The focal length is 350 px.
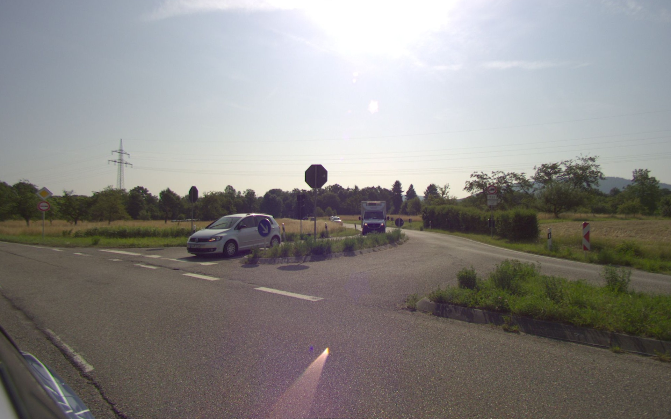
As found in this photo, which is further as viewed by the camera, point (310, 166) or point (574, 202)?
point (574, 202)

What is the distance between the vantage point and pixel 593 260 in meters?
12.4

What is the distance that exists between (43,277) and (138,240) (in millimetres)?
11325

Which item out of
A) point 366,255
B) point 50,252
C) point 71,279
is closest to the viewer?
point 71,279

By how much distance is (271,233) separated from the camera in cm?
1128

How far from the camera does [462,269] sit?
372 inches

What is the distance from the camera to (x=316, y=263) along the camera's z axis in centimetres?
1121

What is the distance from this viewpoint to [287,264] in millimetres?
10879

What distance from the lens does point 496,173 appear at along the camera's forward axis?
55.2 meters

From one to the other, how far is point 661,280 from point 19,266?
698 inches

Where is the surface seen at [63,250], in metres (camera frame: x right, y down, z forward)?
(-12.82, 1.96, 16.72)

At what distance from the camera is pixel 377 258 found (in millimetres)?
12383

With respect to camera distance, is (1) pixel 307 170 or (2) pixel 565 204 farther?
(2) pixel 565 204

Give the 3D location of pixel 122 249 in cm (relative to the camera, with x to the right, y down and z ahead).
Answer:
(-1043, 202, 1750)

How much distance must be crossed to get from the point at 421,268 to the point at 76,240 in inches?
799

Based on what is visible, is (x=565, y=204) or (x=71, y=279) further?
(x=565, y=204)

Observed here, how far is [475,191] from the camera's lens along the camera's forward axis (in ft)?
193

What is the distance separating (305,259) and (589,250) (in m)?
12.3

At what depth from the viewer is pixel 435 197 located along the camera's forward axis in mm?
63721

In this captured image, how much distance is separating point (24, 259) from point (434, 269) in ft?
47.9

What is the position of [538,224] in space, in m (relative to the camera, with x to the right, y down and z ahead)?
(11.59, 0.87, 19.46)

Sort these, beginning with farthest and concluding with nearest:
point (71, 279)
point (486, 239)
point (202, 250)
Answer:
point (486, 239) > point (202, 250) > point (71, 279)

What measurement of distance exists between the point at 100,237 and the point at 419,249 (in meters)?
18.7
